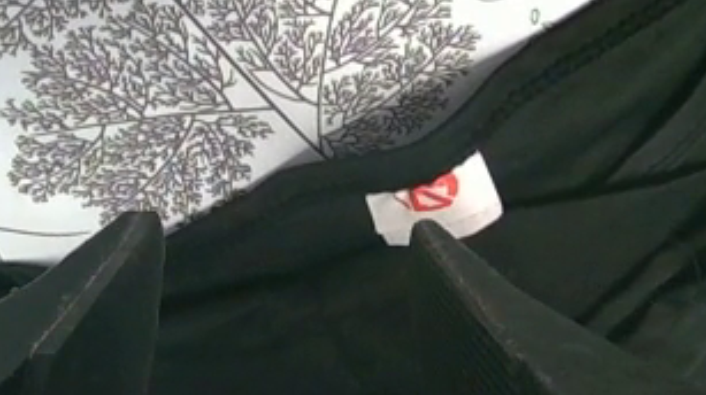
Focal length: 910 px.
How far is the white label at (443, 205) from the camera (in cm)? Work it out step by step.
Physical size ≈ 3.0 cm
Edge pixels: (377, 231), (493, 187)
Size in pixels = √((493 - 377)² + (231 - 187)²) = 124 px
Distance from the camera = focal length · physical size / size in pixels = 910 · 3.0 / 124 = 22.0 cm
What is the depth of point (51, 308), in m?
0.101
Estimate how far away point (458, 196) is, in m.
0.219
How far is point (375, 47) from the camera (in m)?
0.195
